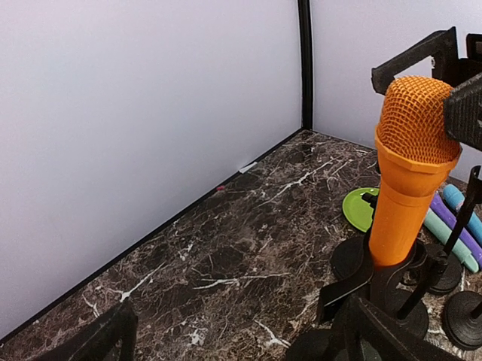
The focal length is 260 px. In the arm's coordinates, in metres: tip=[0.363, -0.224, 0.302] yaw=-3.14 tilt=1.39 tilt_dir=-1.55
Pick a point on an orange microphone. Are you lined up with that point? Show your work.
Orange microphone: at (416, 103)
Spot straight below the gripper: below the image
Error right in the image ≈ 0.088 m
Error up in the image ≈ 0.052 m
Image right, in the arm's axes = (cos(yaw), sin(yaw)) = (cos(-3.14), sin(-3.14)) = (-1.000, -0.002)
Image up, in the arm's axes = (-sin(yaw), cos(yaw)) = (0.002, -1.000)
Move = error right × image right + error up × image up = 0.088 × (-1.000, -0.002) + 0.052 × (0.002, -1.000) = (-0.088, -0.052) m
Target = tip + move = (0.363, -0.224) + (-0.088, -0.052) = (0.275, -0.276) m
Distance to move = √((-0.088)² + (-0.052)²) = 0.102 m
Lined up (within 0.02 m)? 0.102 ≥ 0.02, so no
